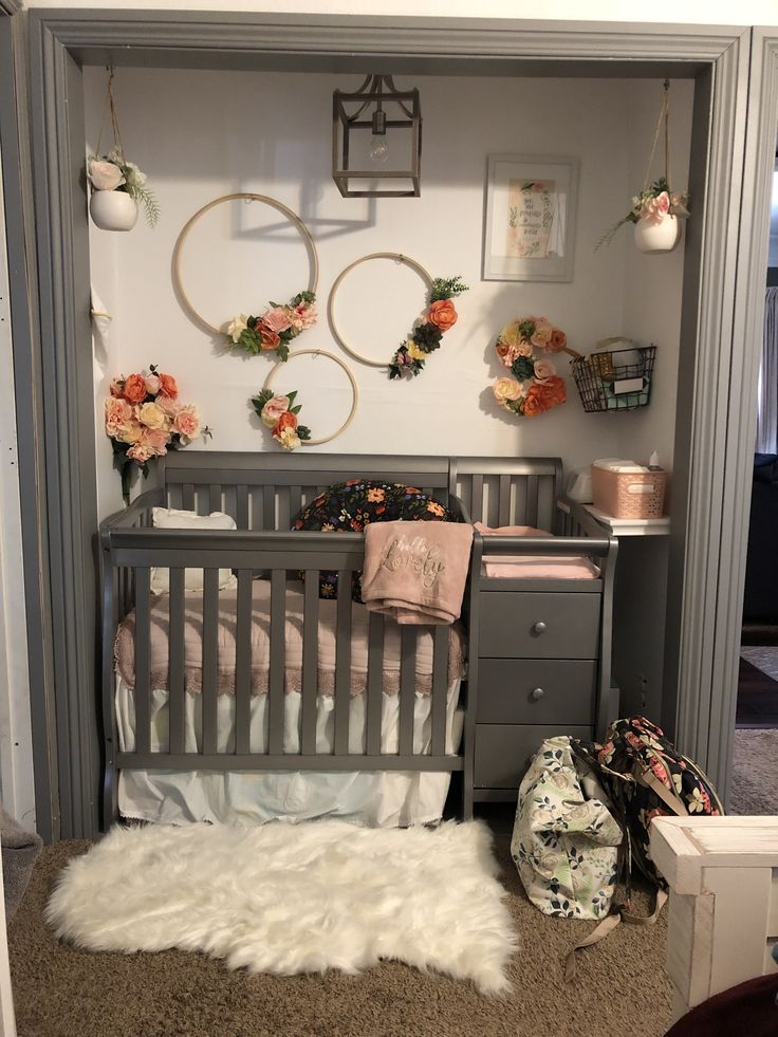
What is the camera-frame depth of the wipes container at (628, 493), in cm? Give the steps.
Opposite edges: (591, 489), (666, 489)
Actual span parallel to the image plane ≈ 21.1 cm
Span in pixels = 666 - 591 = 75 px
Focal length ≈ 910 px
Distance from the camera = focal length × actual span / span in pixels = 910 × 21.1 / 75 = 256.0 cm
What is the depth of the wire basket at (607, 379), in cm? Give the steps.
Opposite edges: (569, 363), (655, 363)
Actual span parallel to the image plane ≈ 27.2 cm
Span in pixels = 655 - 569 = 86 px
Distance from the camera = focal length × actual span / span in pixels = 910 × 27.2 / 86 = 287.8 cm
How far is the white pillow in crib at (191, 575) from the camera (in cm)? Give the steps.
Opposite edges: (191, 511), (191, 592)
Actual span parallel to the image plane ≈ 26.2 cm
Span in pixels = 592 - 511 = 81 px
Distance from the camera = focal length × actual span / span in pixels = 910 × 26.2 / 81 = 294.3 cm
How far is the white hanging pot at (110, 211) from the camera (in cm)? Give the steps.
Opposite edges: (89, 211), (138, 211)
Actual span parallel to the image plane ≈ 12.9 cm
Span in pixels = 138 - 89 = 49 px
Distance from the camera = focal length × actual span / span in pixels = 910 × 12.9 / 49 = 239.6 cm
